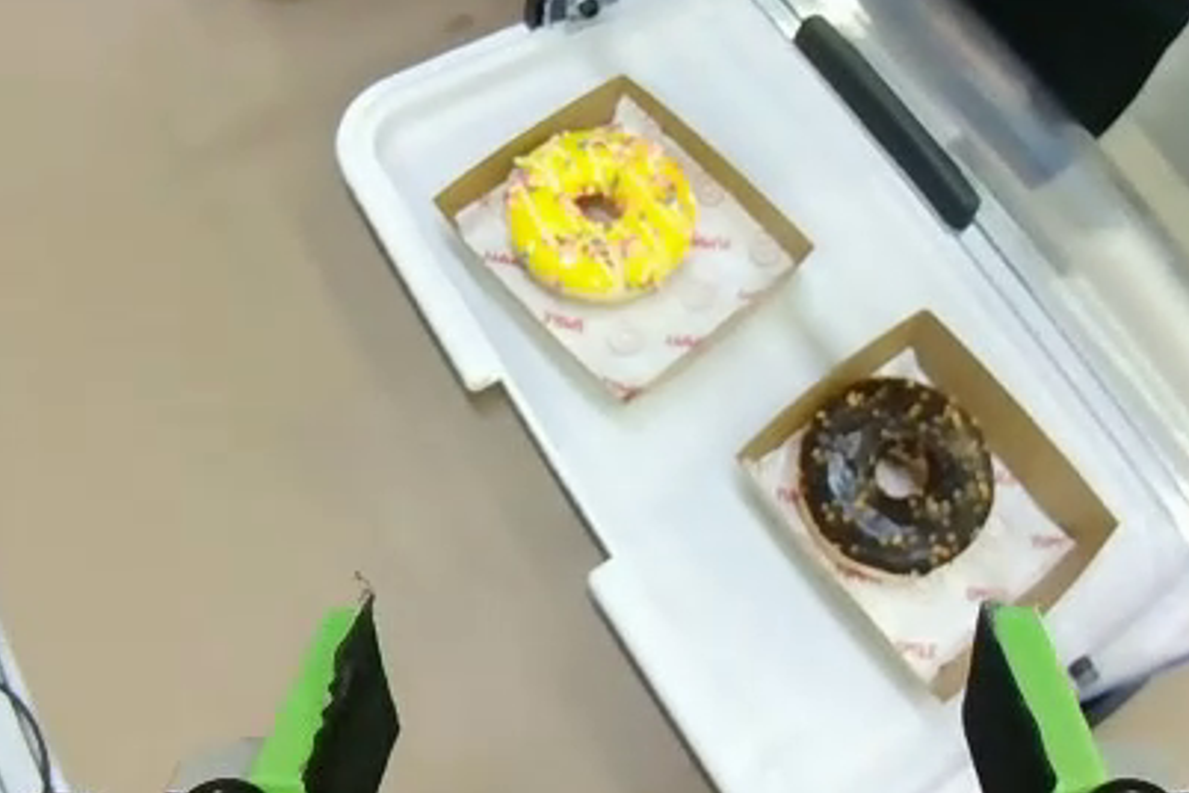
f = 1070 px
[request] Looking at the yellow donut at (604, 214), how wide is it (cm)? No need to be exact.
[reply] Looks like 9 cm.
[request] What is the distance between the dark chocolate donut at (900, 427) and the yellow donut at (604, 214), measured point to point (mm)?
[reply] Estimated: 181 mm.
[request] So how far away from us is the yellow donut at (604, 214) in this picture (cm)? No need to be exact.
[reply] 54 cm or so.
